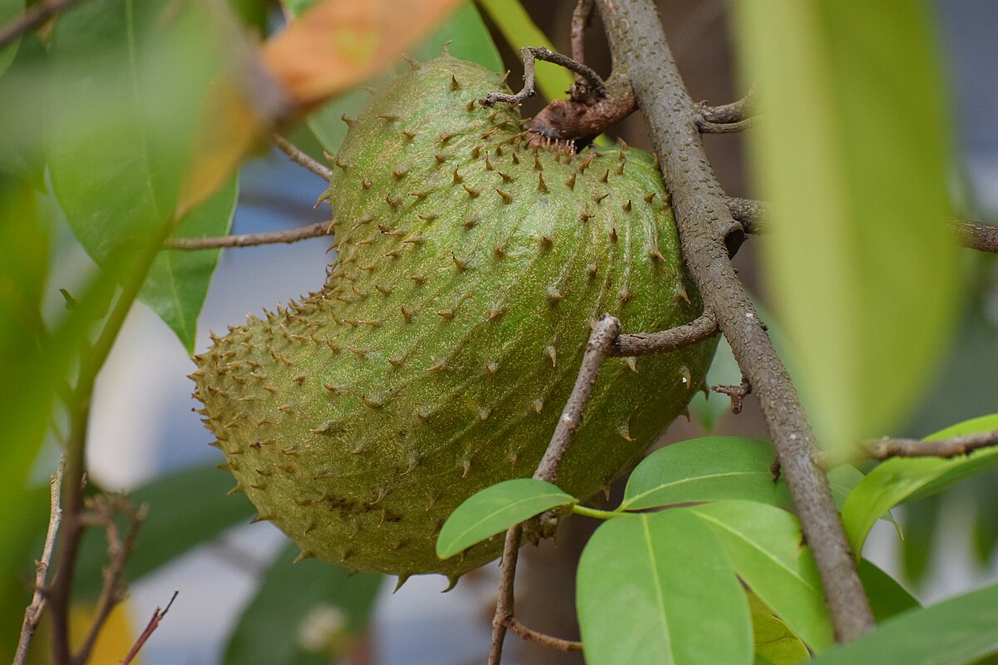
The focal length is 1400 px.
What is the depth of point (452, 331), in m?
0.437
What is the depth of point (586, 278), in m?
0.442
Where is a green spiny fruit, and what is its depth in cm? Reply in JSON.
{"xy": [452, 331], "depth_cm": 43.8}
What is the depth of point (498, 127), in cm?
47.9
